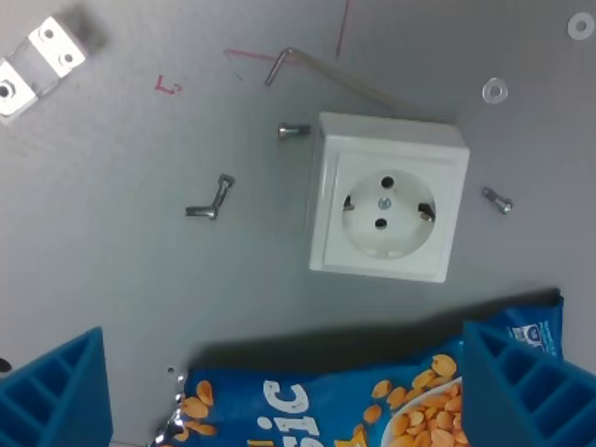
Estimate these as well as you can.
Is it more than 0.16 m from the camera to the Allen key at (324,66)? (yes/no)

Yes

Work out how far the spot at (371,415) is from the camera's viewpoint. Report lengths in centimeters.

I'd say 36.2 cm.

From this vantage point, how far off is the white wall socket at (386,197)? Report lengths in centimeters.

Its depth is about 33.8 cm.

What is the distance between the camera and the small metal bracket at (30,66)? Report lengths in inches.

The small metal bracket at (30,66) sits about 13.1 in away.

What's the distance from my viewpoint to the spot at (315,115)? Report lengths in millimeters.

That's 351 mm.

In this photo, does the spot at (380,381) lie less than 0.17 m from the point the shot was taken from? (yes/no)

No

